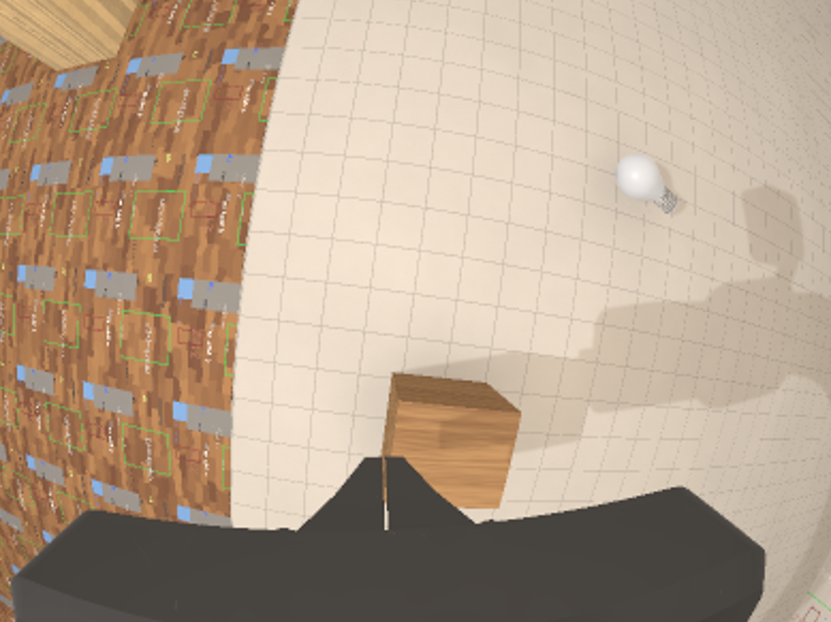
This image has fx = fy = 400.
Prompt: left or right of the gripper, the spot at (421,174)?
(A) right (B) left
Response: (A)

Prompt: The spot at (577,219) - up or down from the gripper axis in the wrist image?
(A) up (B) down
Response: (A)

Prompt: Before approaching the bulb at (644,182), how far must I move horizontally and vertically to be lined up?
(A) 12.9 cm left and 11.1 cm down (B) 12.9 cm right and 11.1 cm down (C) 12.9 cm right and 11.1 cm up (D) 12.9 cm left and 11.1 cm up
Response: (C)

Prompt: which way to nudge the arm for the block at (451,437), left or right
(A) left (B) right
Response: (B)

